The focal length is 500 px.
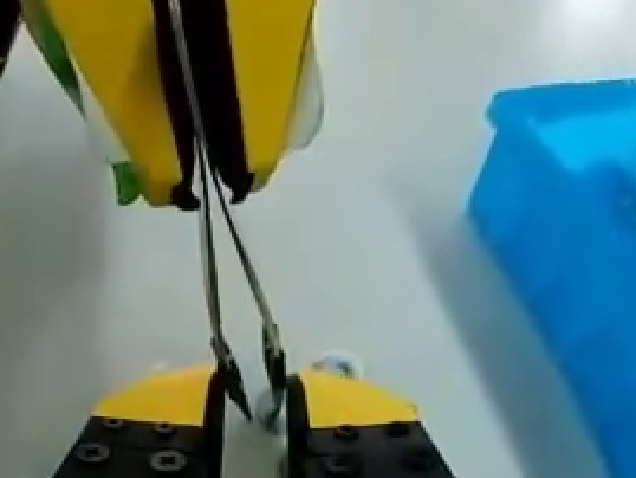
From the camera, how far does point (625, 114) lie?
19.9cm

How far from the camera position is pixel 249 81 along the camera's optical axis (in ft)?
0.212

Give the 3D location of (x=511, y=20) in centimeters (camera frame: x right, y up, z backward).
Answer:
(15.1, 15.7, -33.2)

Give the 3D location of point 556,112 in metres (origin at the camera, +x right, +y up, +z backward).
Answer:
(0.096, 0.046, -0.178)

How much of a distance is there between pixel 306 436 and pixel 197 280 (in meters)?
0.090

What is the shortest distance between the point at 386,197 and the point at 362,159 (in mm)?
23

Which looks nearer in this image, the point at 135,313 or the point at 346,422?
the point at 346,422

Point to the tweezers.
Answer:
(211, 280)

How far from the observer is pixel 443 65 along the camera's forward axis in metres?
0.273

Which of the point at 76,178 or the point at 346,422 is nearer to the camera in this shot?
the point at 346,422

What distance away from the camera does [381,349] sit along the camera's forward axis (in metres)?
0.158

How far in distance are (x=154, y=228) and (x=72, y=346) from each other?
0.055 meters

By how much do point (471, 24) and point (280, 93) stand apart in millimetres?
301

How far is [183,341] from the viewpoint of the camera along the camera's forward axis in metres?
0.150

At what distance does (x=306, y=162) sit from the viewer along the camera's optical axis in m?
0.207

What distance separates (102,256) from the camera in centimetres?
16.4

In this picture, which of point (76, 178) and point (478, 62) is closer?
point (76, 178)

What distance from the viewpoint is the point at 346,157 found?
0.213 metres
